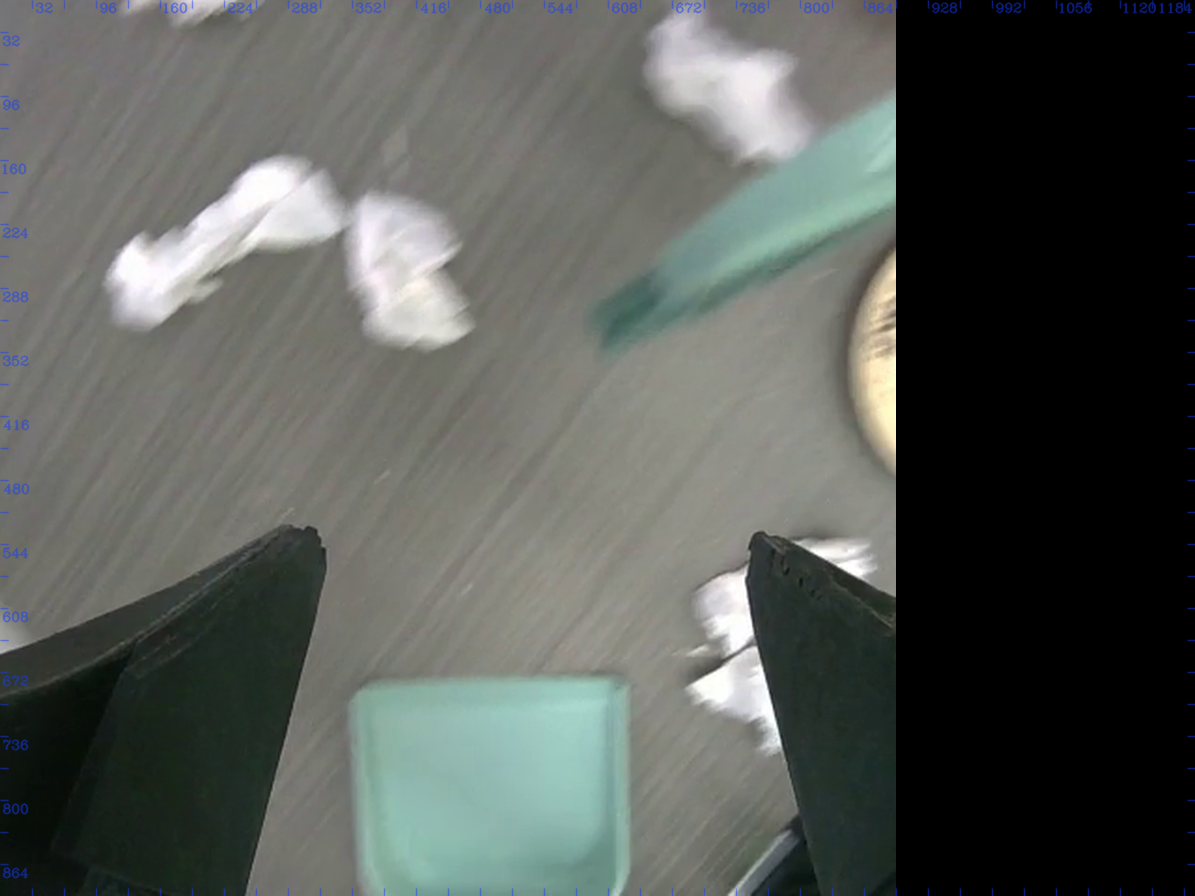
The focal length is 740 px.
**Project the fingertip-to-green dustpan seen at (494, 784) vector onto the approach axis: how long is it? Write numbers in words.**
Thirty-four millimetres

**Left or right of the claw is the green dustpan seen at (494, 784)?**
Left

